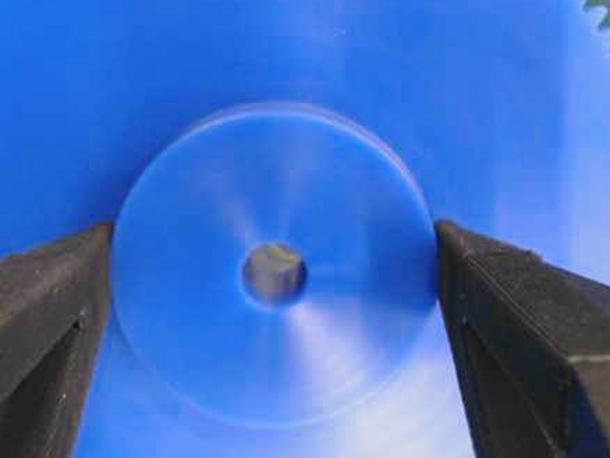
[INFO] measured depth of point (11, 426): 0.128 metres
[INFO] point (524, 291) observed depth: 0.114 metres
[INFO] est. distance point (67, 263) to point (524, 369): 0.068 metres
[INFO] distance between point (144, 333) and point (524, 291): 0.077 metres
[INFO] point (524, 369) or point (144, 333) farther away: Point (144, 333)
[INFO] point-to-point distance point (11, 426)–point (514, 345): 0.072 metres
[INFO] measured depth of point (599, 408): 0.083 metres
[INFO] point (67, 263) distance to camera: 0.132 metres
